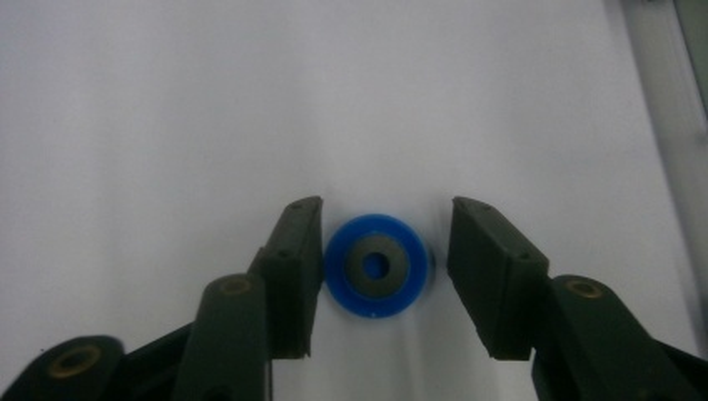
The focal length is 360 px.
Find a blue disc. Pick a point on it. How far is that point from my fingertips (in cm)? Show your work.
Where the fingertips would meet: pixel (382, 221), depth ≈ 11.2 cm
Blue disc: pixel (374, 254), depth ≈ 10.5 cm
Forward = object depth − fingertip depth = 10.5 − 11.2 = -0.7 cm
Right of the fingertips ≈ -0.3 cm
Down from the fingertips ≈ 0.9 cm
Straight-line distance = √(forward² + right² + down²) = √((-0.7)² + (-0.3)² + 0.9²) = 1.2 cm
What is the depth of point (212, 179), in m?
0.113
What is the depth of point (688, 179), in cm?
10.9
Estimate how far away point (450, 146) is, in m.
0.112
